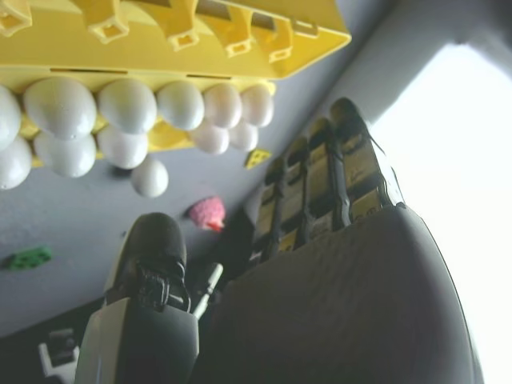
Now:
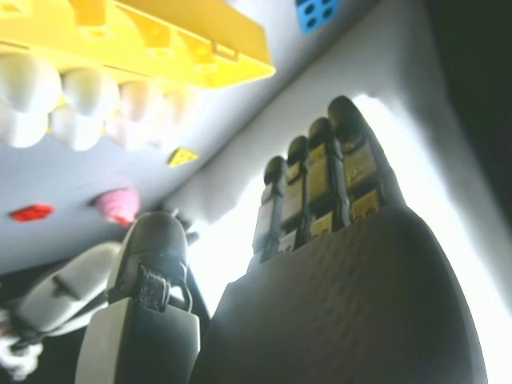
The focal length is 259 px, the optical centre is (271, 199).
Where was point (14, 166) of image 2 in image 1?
[123, 188]
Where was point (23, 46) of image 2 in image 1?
[122, 71]
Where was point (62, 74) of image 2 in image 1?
[155, 92]
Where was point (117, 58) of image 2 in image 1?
[198, 66]
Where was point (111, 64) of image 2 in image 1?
[194, 72]
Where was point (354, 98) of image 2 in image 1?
[439, 50]
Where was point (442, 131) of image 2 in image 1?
out of view
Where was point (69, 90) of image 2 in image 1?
[163, 106]
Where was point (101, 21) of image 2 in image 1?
[188, 25]
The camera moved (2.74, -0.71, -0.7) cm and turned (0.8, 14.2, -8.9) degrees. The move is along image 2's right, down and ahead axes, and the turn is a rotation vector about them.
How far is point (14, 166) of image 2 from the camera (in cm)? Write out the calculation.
Same point in image 1: (123, 188)
Lens distortion: too large to triangulate
Depth by eye ≈ 27.9 cm
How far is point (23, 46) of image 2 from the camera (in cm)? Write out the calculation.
Same point in image 1: (122, 71)
Lens distortion: too large to triangulate
Depth by eye ≈ 15.7 cm
